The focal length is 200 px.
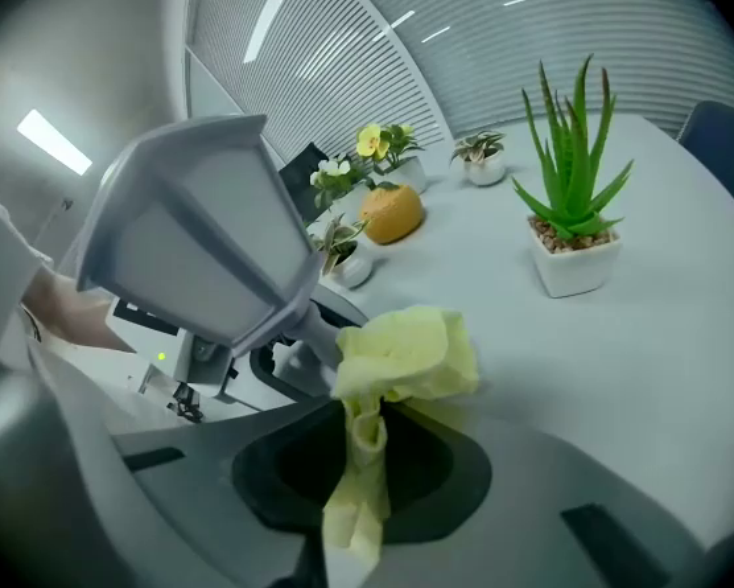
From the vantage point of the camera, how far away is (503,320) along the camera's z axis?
0.424ft

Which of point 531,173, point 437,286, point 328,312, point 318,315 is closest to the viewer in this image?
point 318,315

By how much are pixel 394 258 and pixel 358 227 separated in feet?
0.242

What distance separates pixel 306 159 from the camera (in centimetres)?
89.2

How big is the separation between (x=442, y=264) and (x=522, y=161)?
0.264 m

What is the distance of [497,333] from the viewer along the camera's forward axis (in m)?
0.126

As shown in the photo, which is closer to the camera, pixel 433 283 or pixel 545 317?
pixel 545 317

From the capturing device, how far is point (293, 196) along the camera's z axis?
39.53 inches

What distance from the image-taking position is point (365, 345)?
9.7 centimetres

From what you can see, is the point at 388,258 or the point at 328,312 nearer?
the point at 328,312

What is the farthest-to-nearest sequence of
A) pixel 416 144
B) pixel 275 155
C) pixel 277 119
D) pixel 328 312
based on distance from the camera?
pixel 275 155
pixel 277 119
pixel 416 144
pixel 328 312

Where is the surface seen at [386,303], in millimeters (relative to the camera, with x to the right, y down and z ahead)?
(20, 10, 212)

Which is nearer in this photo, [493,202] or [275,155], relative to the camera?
[493,202]

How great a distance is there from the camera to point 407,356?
0.088 metres

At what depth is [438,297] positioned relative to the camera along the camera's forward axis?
177 mm

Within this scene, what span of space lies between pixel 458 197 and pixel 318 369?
0.308 m

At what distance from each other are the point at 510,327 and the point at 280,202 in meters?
0.154

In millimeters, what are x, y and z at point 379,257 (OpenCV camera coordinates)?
(18, -53, 282)

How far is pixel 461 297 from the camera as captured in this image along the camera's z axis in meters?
0.163

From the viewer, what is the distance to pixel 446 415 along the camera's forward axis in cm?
11.1

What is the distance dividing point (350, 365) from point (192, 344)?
0.117 m

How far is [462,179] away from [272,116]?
128.7cm

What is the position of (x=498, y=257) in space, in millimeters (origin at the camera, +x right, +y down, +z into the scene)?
(123, -35, 167)
